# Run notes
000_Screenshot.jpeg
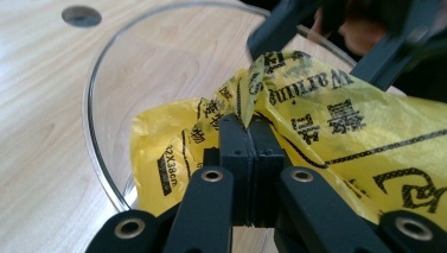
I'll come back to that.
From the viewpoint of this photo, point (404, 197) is 89 millimetres away.
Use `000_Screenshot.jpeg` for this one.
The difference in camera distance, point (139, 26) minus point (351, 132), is 265 millimetres.
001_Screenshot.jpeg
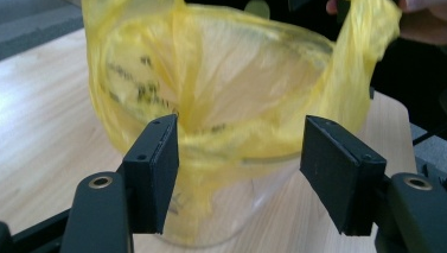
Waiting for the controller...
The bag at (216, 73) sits 207 millimetres from the camera.
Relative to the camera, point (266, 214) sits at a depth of 286 millimetres.
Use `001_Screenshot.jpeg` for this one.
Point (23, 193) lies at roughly 240 millimetres from the camera.
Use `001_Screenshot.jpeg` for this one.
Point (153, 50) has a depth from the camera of 189 millimetres.
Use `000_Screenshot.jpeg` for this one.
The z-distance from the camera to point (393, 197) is 90 millimetres.
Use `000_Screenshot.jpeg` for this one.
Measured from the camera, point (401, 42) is 138 millimetres away.
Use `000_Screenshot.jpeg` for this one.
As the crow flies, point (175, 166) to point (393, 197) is 86 millimetres.
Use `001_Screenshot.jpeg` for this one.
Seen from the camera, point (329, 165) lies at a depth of 84 millimetres.
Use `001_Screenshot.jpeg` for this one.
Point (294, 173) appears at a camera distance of 332 millimetres.
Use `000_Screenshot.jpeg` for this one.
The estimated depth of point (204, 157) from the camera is 92 millimetres.
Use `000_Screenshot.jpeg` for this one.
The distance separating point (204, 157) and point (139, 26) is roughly 330 millimetres.
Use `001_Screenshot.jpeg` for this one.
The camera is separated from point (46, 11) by 1620 millimetres.
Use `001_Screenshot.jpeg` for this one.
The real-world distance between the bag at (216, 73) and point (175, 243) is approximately 161 millimetres.
